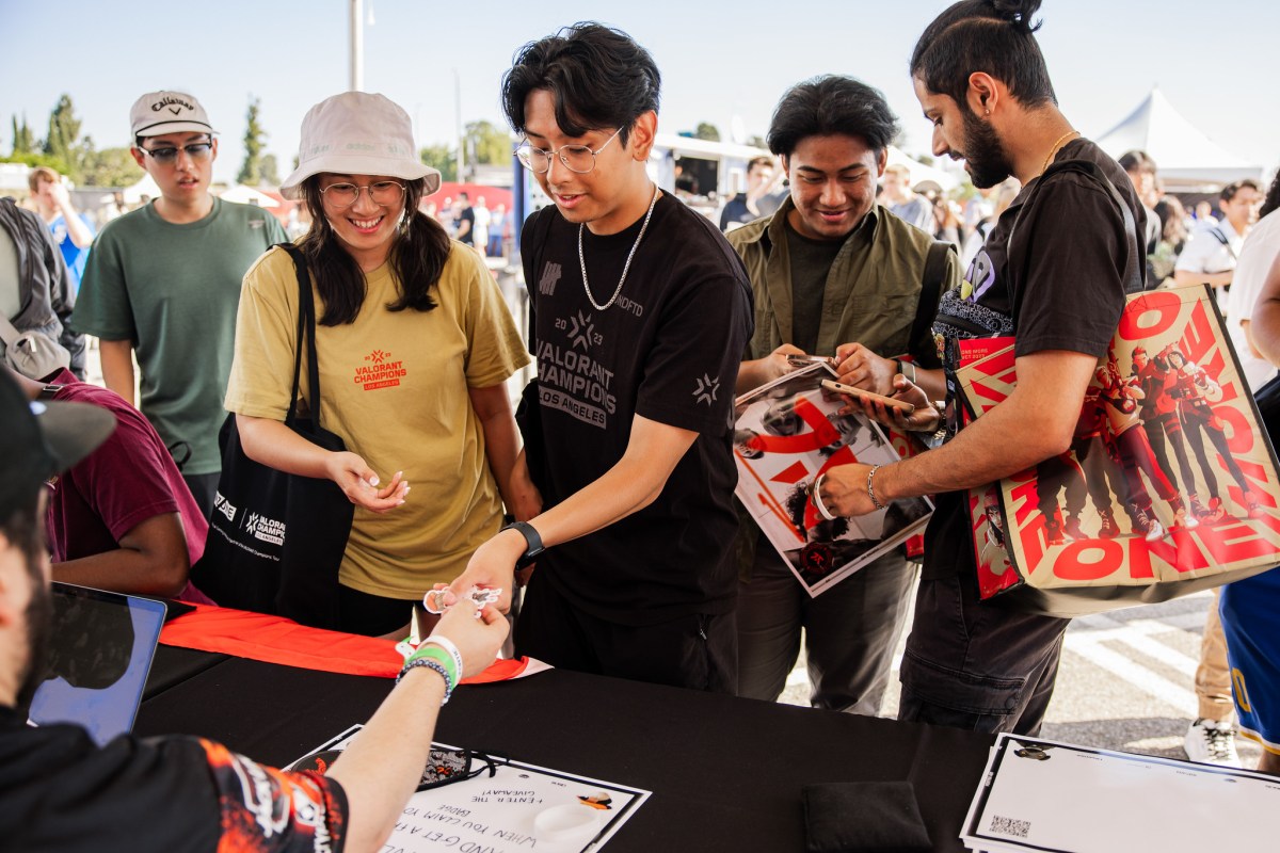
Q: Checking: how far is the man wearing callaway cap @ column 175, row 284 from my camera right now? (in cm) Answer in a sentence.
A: Looking through the camera, the man wearing callaway cap @ column 175, row 284 is about 325.6 centimetres away.
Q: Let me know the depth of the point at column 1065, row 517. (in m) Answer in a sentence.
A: From where the picture was taken, the point at column 1065, row 517 is about 1.906 metres away.
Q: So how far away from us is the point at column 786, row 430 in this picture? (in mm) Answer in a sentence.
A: The point at column 786, row 430 has a depth from the camera of 2415 millimetres.
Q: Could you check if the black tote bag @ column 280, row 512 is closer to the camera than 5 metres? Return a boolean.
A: True
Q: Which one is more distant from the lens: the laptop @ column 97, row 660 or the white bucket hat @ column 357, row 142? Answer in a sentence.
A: Ranking the laptop @ column 97, row 660 and the white bucket hat @ column 357, row 142 by depth, the farther comes out as the white bucket hat.
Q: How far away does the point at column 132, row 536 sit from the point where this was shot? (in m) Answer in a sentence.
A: The z-distance from the camera to the point at column 132, row 536 is 2.278 metres.
